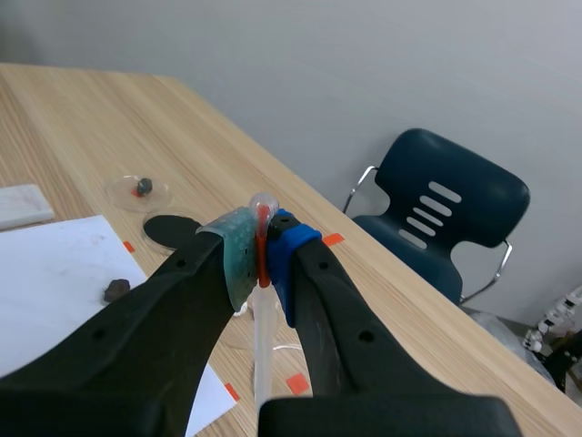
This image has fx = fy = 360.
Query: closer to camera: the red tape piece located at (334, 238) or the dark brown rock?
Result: the dark brown rock
